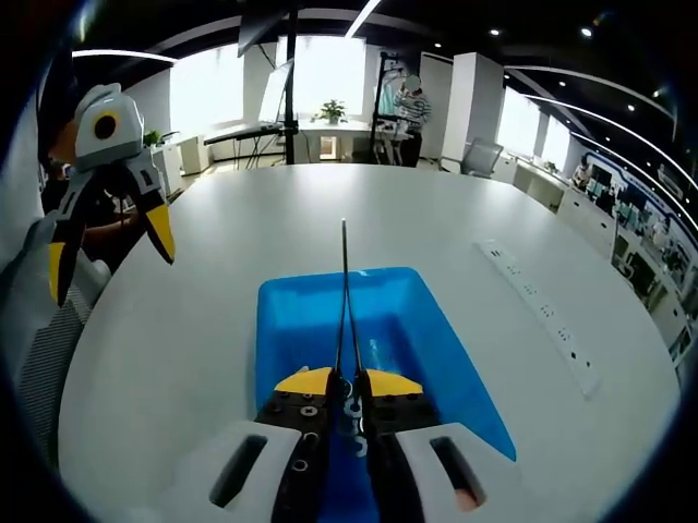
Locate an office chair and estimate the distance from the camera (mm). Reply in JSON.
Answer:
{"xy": [478, 159], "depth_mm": 1912}

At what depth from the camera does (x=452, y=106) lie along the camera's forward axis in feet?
10.286

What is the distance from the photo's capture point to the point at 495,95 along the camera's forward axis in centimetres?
264.7

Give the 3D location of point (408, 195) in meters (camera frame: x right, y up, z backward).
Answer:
(0.124, 0.152, -0.465)

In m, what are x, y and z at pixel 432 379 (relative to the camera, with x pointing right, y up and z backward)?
(0.060, -0.082, -0.146)

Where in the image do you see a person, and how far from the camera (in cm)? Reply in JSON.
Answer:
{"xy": [413, 102], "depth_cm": 169.8}

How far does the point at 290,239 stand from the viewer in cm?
30.1

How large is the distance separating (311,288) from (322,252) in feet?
0.390

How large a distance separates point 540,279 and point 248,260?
0.420 meters

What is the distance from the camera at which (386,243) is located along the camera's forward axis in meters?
0.307

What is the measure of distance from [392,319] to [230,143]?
4608mm

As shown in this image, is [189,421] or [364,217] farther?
[364,217]

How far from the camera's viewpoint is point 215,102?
282.4 cm

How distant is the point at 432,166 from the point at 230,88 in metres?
3.955

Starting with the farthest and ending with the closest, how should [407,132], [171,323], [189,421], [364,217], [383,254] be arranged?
[407,132]
[364,217]
[383,254]
[171,323]
[189,421]

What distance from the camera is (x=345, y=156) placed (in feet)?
9.430

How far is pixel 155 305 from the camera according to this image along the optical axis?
186 millimetres

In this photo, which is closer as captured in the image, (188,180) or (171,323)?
(171,323)

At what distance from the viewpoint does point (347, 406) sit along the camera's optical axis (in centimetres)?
13.4
